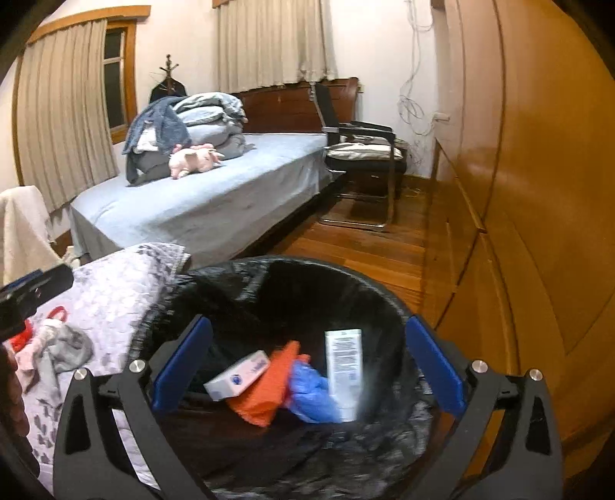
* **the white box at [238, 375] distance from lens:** 28.6 cm
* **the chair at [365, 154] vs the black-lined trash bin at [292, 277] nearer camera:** the black-lined trash bin
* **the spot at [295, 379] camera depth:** 28.2 cm
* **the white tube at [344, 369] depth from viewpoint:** 28.7 cm
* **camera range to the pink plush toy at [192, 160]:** 108.2 cm
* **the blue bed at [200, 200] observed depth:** 81.3 cm
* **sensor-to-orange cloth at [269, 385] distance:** 28.6 cm
